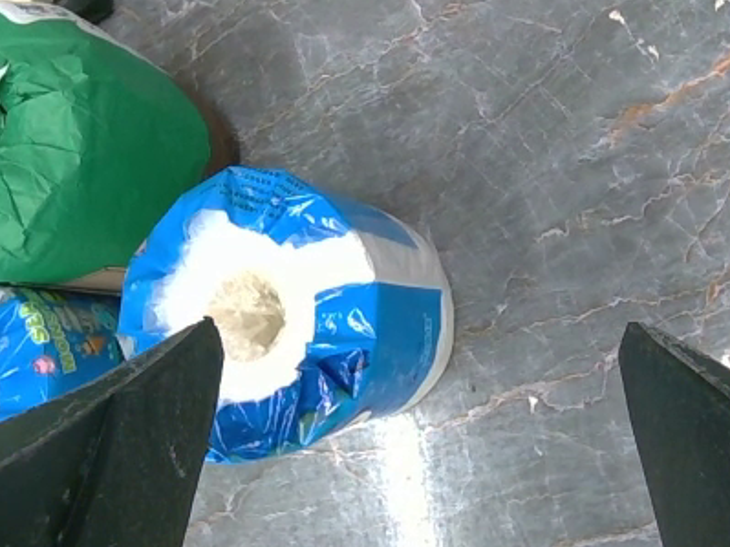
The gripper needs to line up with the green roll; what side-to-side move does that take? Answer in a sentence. Lining my fingers up with the green roll takes a sideways move of 14.8 cm to the left.
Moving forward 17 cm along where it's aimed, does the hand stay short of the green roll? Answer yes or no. No.
